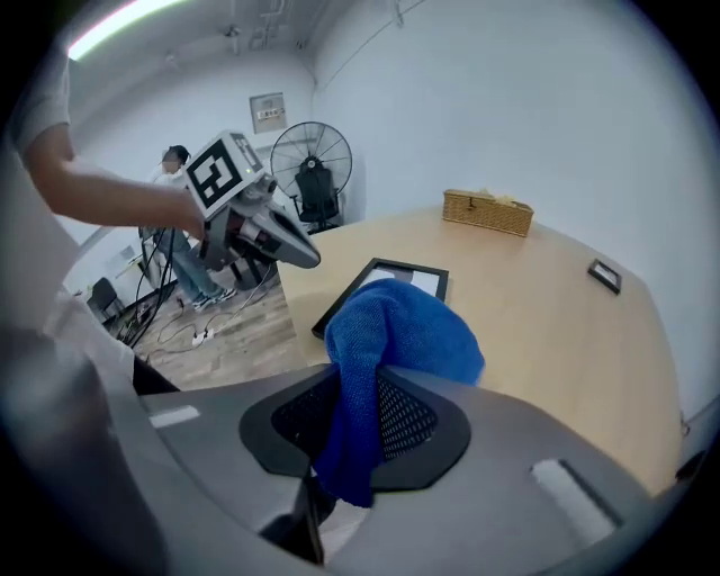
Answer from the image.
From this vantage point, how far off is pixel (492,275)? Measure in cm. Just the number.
28
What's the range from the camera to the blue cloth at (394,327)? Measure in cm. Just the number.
11
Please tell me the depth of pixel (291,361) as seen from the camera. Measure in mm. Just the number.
1064
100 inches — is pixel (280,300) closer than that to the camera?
yep
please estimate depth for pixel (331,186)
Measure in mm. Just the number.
2041
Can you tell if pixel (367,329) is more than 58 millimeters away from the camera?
yep
